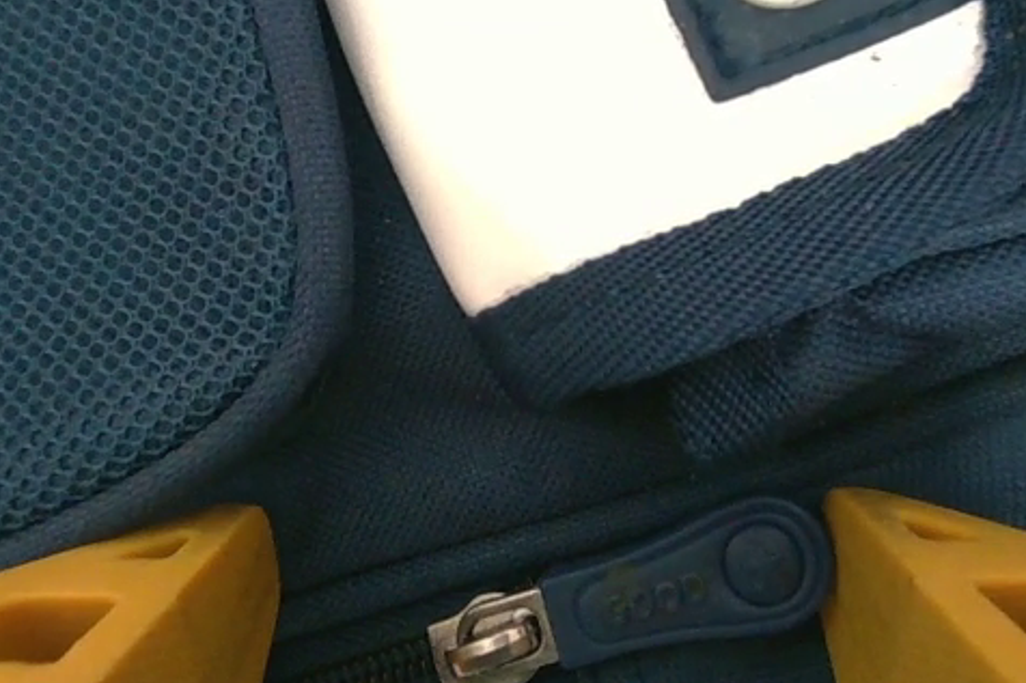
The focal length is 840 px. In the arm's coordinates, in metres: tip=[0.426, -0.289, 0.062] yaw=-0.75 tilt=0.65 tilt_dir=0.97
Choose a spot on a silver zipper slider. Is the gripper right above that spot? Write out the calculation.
Silver zipper slider: at (483, 643)
Going straight down, the gripper lands at: (537, 533)
Gap right in the image ≈ -0.006 m
Gap up in the image ≈ -0.011 m
Image right, in the arm's axes = (cos(yaw), sin(yaw)) = (cos(-0.75), sin(-0.75)) = (0.732, -0.682)
Image up, in the arm's axes = (-sin(yaw), cos(yaw)) = (0.682, 0.732)
Move = gap right × image right + gap up × image up = -0.006 × (0.732, -0.682) + (-0.011) × (0.682, 0.732) = (-0.012, -0.004) m
New position = tip + move = (0.426, -0.289) + (-0.012, -0.004) = (0.414, -0.293) m
Length of the move = √((-0.012)² + (-0.004)²) = 0.013 m
Lined up (within 0.02 m)? 0.013 < 0.02, so yes
